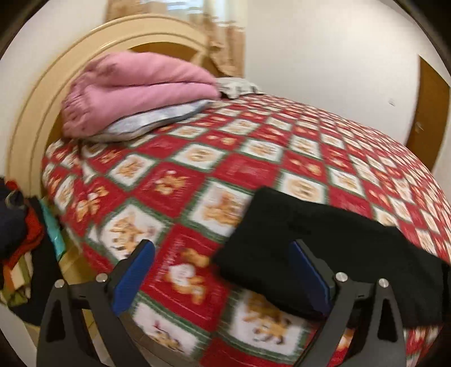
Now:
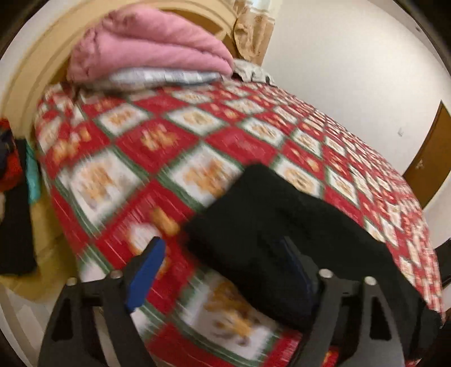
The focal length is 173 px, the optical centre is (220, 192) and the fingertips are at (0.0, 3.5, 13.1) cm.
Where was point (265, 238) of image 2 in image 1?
[281, 253]
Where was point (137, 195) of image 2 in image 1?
[165, 239]
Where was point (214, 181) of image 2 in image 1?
[229, 212]
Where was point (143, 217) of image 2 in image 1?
[176, 257]
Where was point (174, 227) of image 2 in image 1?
[205, 260]
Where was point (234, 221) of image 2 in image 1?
[253, 246]
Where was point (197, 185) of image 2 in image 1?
[215, 219]
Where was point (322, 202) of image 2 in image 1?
[328, 206]
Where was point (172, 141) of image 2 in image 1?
[183, 183]
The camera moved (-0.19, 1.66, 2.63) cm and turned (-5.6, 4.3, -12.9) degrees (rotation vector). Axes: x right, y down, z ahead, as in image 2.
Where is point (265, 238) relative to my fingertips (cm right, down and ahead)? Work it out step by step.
Match in image 1: (281, 253)
Lens distortion: too large to triangulate
Estimated depth ≈ 13.8 cm
Right of the camera ≈ 3.8 cm
Down from the camera ≈ 3.8 cm
Offset = (right, down, depth) − fingertips = (3.8, 3.8, 13.8) − (0.0, 3.5, 13.1) = (3.8, 0.3, 0.7) cm
Between the fingers? maybe
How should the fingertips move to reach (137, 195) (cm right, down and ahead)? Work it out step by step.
Match in image 1: (165, 239)
Lens distortion: too large to triangulate
Estimated depth ≈ 16.2 cm
Right of the camera ≈ -8.5 cm
Down from the camera ≈ 0.3 cm
Offset = (right, down, depth) − fingertips = (-8.5, 0.3, 16.2) − (0.0, 3.5, 13.1) = (-8.5, -3.2, 3.1) cm
Between the fingers? no
